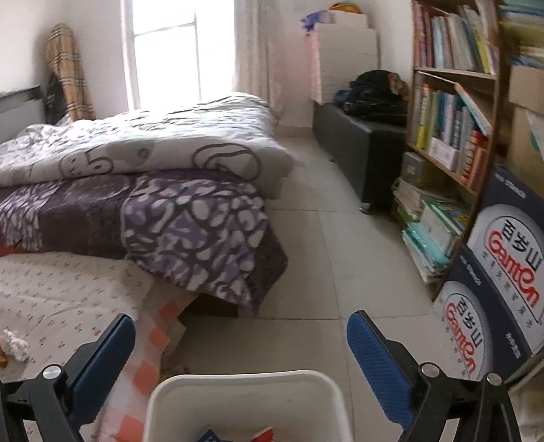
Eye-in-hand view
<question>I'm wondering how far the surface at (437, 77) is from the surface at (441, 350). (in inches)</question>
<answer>The distance separating the surface at (441, 350) and the surface at (437, 77) is roughly 34.5 inches.</answer>
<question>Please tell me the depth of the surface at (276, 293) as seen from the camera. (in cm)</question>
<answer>Along the camera's viewing axis, the surface at (276, 293) is 75.2 centimetres out.</answer>
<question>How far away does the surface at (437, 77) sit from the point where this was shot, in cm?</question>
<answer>The distance from the camera to the surface at (437, 77) is 70.6 centimetres.</answer>
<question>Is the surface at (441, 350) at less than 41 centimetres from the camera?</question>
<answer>Nope.</answer>
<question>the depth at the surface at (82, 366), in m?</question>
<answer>The camera is separated from the surface at (82, 366) by 0.058 metres.</answer>
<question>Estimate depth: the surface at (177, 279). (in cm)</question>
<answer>The distance between the lens and the surface at (177, 279) is 46.5 centimetres.</answer>
